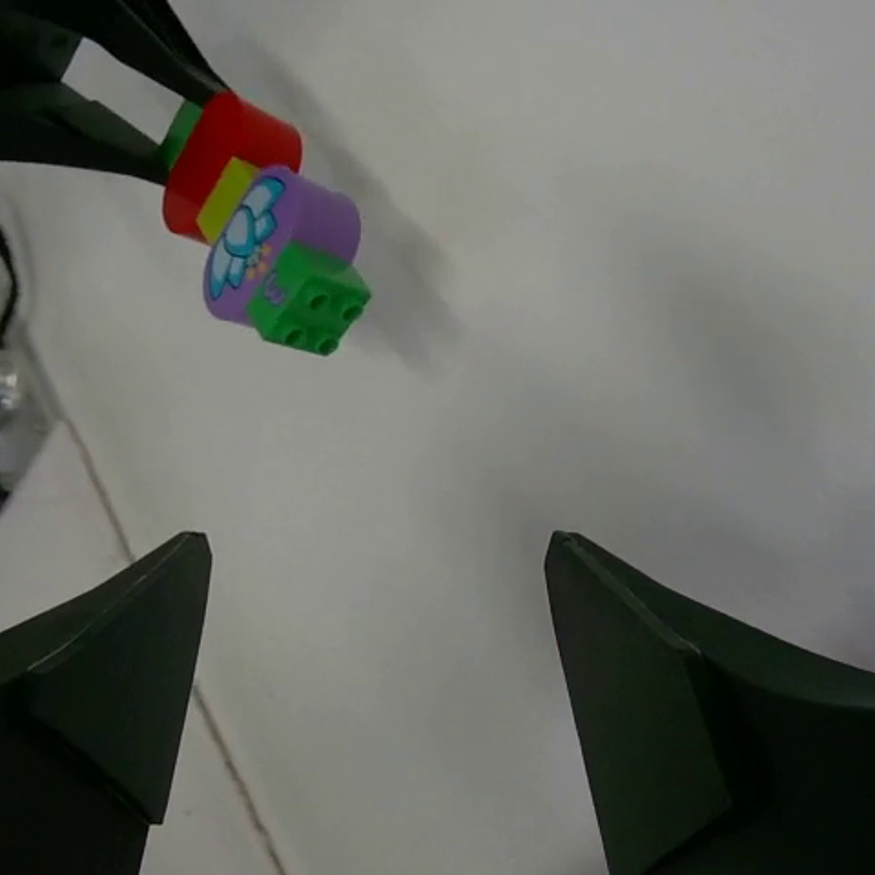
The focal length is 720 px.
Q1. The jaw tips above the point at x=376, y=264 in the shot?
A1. no

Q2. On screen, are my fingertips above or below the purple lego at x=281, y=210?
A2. below

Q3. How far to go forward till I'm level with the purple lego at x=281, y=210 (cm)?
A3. 14.9 cm

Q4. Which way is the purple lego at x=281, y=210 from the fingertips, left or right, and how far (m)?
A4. 0.035 m to the left

